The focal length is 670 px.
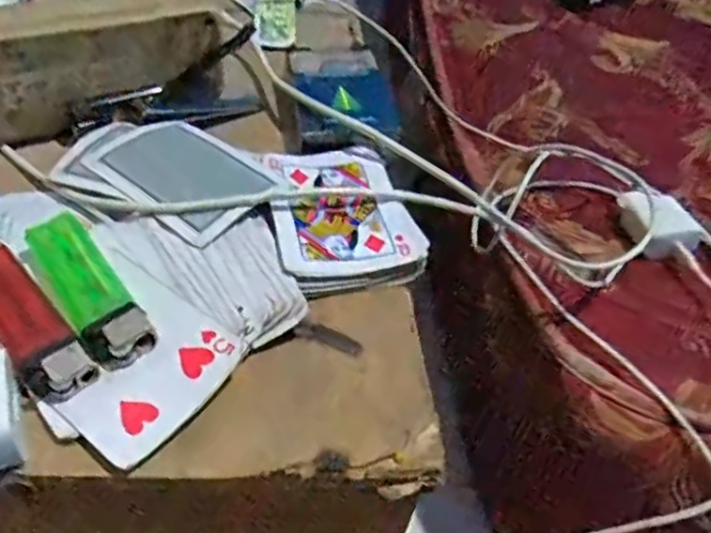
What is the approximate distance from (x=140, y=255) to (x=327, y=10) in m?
0.291

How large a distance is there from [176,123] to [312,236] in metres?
0.107

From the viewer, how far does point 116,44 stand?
0.347 m

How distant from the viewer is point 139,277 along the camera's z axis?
27.5 cm

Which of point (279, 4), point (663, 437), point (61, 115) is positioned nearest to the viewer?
point (61, 115)

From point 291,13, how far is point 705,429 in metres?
0.389

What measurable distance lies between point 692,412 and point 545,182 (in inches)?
10.09

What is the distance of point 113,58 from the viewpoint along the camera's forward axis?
13.70 inches

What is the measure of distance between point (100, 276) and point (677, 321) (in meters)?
0.401

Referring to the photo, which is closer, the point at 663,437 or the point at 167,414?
the point at 167,414

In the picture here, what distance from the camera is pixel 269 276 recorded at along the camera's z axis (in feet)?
0.934

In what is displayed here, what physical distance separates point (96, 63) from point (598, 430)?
0.367 metres

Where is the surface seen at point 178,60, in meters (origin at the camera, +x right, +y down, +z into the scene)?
(-0.097, -0.113, 0.365)

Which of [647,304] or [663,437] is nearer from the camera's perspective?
[663,437]

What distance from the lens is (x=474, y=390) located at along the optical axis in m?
0.456

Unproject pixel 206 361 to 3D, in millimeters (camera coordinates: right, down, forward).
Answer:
(-56, 36, 250)

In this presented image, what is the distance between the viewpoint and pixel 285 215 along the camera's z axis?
12.32 inches

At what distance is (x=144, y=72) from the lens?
14.07 inches

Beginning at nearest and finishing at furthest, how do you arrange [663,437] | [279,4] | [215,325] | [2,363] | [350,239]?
[2,363] < [215,325] < [350,239] < [663,437] < [279,4]

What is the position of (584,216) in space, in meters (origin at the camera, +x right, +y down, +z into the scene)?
(0.195, -0.043, 0.580)

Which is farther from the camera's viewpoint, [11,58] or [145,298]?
[11,58]

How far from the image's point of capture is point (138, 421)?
235 mm

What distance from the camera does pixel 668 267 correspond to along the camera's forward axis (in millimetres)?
514
